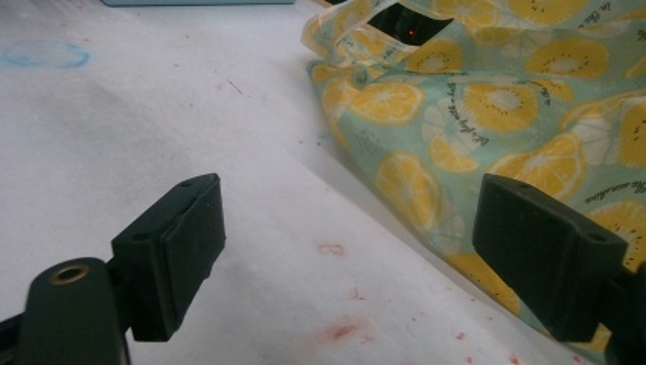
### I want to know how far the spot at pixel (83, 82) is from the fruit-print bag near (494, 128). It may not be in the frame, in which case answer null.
About 27.4cm, straight-line.

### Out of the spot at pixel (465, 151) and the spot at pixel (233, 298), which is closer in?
The spot at pixel (233, 298) is nearer.

